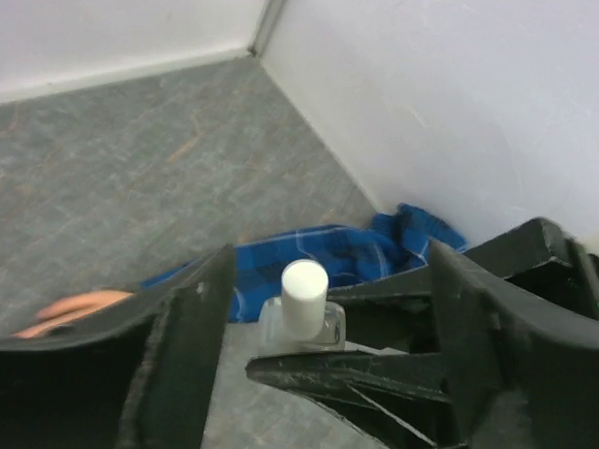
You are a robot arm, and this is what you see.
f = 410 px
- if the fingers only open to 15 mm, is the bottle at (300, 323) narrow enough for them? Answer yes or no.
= no
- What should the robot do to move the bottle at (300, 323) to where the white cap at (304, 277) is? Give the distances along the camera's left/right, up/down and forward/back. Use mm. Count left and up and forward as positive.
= (-2, 18, -8)
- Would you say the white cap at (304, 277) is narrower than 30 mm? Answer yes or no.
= yes
